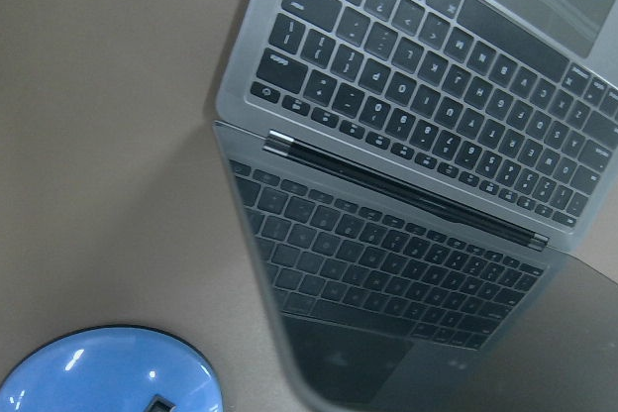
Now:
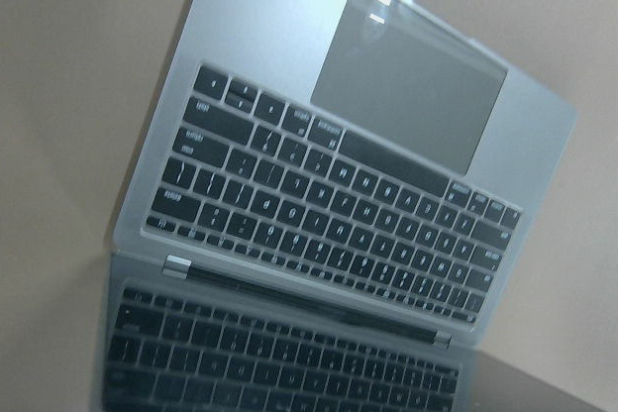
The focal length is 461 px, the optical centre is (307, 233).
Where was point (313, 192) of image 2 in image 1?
[426, 65]
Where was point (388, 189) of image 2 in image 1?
[504, 68]
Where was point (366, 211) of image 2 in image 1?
[479, 92]
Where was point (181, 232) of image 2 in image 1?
[285, 104]
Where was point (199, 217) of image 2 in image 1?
[305, 87]
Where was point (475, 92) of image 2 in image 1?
out of view
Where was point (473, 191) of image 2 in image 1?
[592, 77]
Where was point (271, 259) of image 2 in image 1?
[376, 141]
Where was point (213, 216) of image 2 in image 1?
[319, 87]
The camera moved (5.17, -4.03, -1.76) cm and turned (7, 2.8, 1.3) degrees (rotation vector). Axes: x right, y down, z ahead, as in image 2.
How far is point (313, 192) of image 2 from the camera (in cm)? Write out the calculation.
Same point in image 1: (426, 65)
Lens distortion: small
Without the rotation = (426, 65) rotated by (-7, -2.8, -1.3) degrees = (395, 126)
Shift in x = 395 - 313 = 82 px
Pixels from centre = 395 - 307 = 88 px
Depth = (focal length × move right - pixels from centre × move ahead) / shift = (461 × 5.17 - 88 × (-1.76)) / 82 = (2383.37 - (-154.88)) / 82 = 2538.25 / 82 = 31.0 cm
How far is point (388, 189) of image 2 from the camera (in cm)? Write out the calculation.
Same point in image 1: (504, 68)
Lens distortion: small
Without the rotation = (504, 68) rotated by (-7, -2.8, -1.3) degrees = (469, 128)
Shift in x = 469 - 388 = 81 px
Pixels from centre = 469 - 307 = 162 px
Depth = (focal length × move right - pixels from centre × move ahead) / shift = (461 × 5.17 - 162 × (-1.76)) / 81 = (2383.37 - (-285.12)) / 81 = 2668.49 / 81 = 32.9 cm
